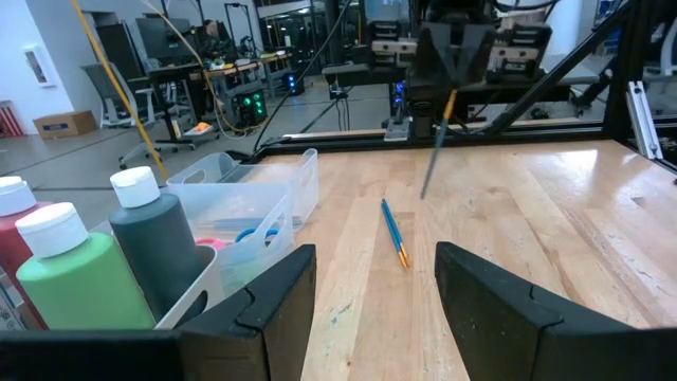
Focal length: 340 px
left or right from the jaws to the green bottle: left
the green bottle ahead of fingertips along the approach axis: 67 millimeters
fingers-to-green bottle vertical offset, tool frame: down 55 millimeters
